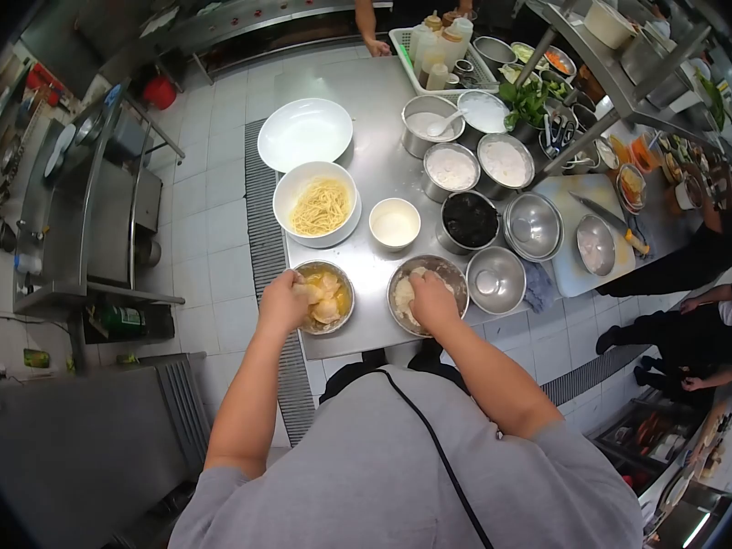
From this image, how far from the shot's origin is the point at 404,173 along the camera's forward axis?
70.6 cm

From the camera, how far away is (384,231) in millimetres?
624

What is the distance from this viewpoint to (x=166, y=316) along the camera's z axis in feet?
4.619

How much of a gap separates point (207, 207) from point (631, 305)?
3218mm

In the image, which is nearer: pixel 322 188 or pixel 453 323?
pixel 453 323

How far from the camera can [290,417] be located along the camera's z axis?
137.8cm

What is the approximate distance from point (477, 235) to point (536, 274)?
0.209 meters

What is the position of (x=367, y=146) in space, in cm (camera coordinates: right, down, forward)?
(0.3, -35.3, 72.0)

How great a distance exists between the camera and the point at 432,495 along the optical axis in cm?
19.7

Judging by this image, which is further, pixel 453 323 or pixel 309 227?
pixel 309 227

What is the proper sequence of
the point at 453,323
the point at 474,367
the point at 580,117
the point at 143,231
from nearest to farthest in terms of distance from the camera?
the point at 474,367 < the point at 453,323 < the point at 580,117 < the point at 143,231

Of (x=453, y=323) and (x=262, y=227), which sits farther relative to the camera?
(x=262, y=227)

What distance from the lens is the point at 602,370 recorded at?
4.717ft

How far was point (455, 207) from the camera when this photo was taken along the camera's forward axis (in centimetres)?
58.9

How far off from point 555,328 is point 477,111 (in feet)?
4.668

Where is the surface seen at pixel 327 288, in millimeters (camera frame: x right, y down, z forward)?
(-85, 30, 617)

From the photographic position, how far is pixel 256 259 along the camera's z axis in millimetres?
1525

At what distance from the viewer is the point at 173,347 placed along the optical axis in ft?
4.592

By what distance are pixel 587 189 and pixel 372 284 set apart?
29.53 inches

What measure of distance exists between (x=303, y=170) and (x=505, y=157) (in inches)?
20.85

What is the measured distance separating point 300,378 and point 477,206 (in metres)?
1.256

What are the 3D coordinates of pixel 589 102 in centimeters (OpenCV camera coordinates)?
(86.5, -66.7, 67.5)

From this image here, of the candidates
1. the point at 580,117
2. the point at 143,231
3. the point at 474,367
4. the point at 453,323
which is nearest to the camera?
the point at 474,367
